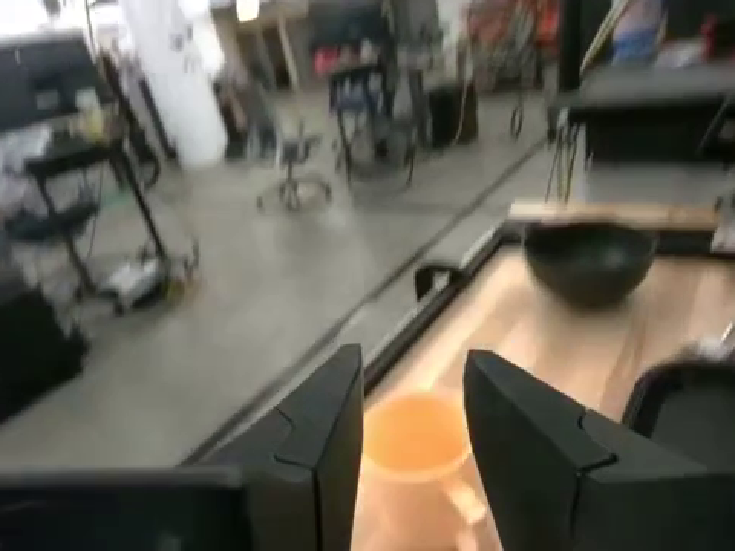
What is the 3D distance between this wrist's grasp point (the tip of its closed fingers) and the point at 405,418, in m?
0.288

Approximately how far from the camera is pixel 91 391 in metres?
2.297

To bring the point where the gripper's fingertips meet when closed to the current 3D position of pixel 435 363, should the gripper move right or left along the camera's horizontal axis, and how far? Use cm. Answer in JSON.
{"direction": "right", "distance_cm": 6.9}

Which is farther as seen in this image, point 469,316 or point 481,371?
point 469,316

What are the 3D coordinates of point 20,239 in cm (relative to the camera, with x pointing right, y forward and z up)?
(-215.3, 305.8, 22.3)

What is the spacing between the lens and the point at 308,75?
507.8cm

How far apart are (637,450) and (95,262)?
3944 mm

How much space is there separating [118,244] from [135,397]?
6.601 feet

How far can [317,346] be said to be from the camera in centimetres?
227.2

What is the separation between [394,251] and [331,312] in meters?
0.678

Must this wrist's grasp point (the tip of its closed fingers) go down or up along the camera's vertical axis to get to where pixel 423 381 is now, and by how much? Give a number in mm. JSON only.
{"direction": "down", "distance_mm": 97}

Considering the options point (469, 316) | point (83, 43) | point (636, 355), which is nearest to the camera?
point (636, 355)

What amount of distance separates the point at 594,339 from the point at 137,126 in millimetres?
4641

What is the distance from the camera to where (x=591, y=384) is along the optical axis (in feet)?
1.610

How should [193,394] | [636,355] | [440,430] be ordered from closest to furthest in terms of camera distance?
[440,430]
[636,355]
[193,394]

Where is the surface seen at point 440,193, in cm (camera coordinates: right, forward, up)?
(55.2, 377.1, 62.1)

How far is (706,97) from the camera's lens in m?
0.868

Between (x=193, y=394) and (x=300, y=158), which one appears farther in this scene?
(x=300, y=158)

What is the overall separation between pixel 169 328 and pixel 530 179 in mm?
2647

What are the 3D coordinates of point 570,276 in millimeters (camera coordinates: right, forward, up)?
(231, 562, -1)

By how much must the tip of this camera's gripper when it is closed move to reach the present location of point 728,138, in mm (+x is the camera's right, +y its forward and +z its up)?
(320, 340, 146)

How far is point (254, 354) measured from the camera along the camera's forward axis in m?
2.319

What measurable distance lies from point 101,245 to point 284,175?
182.4cm

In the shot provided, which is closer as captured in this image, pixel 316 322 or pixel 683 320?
pixel 683 320

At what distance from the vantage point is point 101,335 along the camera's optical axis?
2.763 meters

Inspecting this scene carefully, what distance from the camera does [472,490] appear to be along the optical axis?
13.48 inches

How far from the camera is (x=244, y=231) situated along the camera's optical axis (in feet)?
12.614
